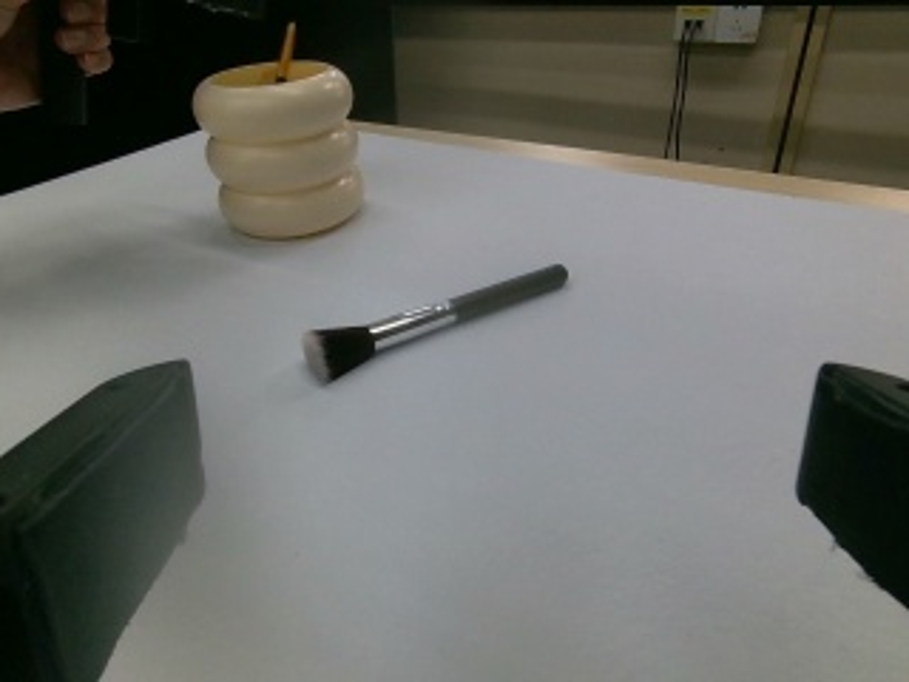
Q1. How far does the cup lie from the point of view of this shot? (in cm) No need to be exact.
A1. ~38 cm.

Q2. Before I pick it up, is the cup wider than 5.6 cm? Yes or no?
A2. Yes.

Q3. what is distance of the brush to the camera
(in cm) No need to be exact.
A3. ~31 cm.

